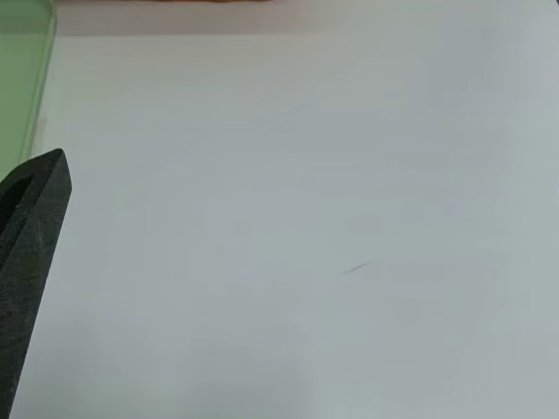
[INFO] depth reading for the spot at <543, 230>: 39.9 centimetres.
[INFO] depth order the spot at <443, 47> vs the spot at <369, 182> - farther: The spot at <443, 47>.
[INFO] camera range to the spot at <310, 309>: 35.8 centimetres.
